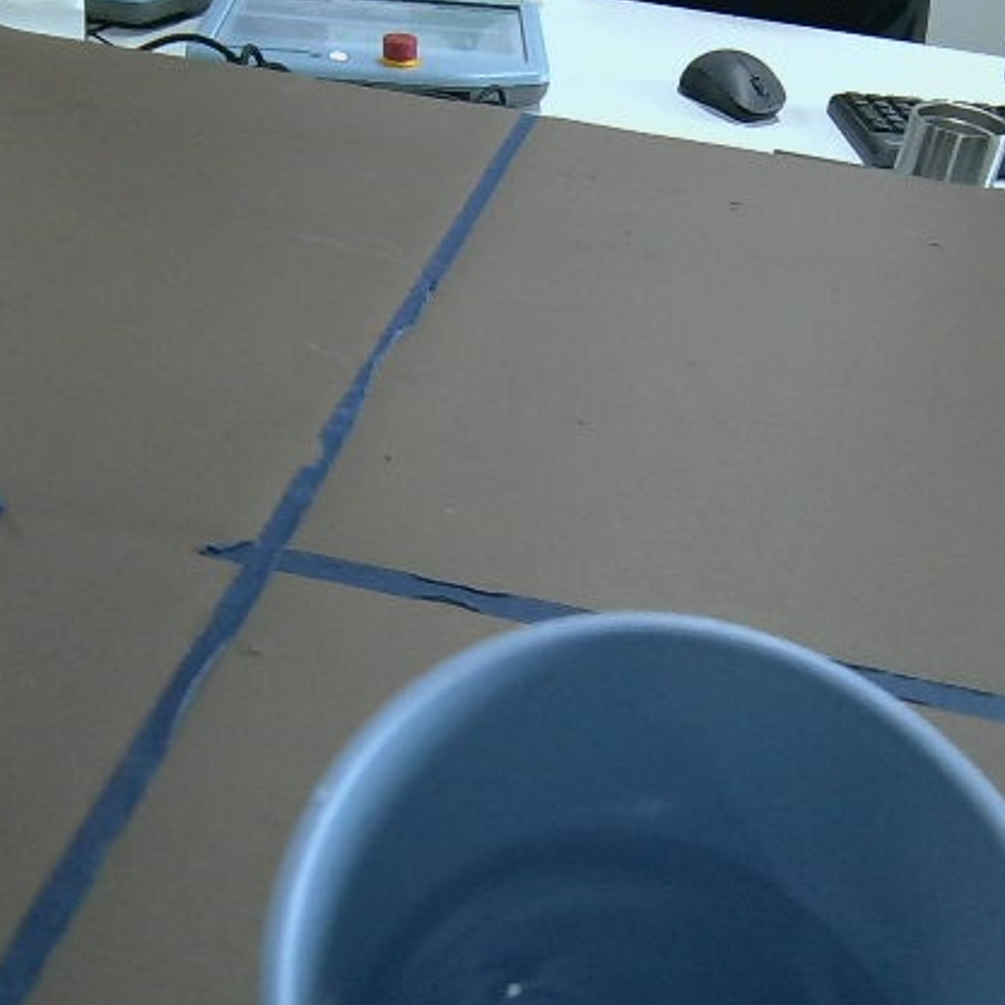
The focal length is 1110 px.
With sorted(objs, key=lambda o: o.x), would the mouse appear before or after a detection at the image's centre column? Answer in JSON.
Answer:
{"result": "after"}
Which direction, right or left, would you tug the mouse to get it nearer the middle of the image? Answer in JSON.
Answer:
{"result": "left"}
